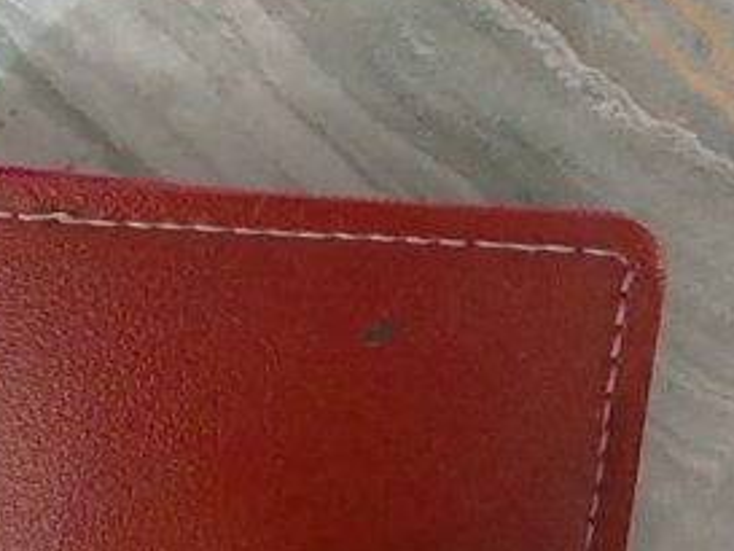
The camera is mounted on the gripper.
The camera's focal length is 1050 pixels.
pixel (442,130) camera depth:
10 cm.
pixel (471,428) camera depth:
9 cm.
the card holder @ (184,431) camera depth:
9 cm.
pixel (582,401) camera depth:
9 cm.
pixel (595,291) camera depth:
9 cm.
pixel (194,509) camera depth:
9 cm.
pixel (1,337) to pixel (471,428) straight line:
4 cm.
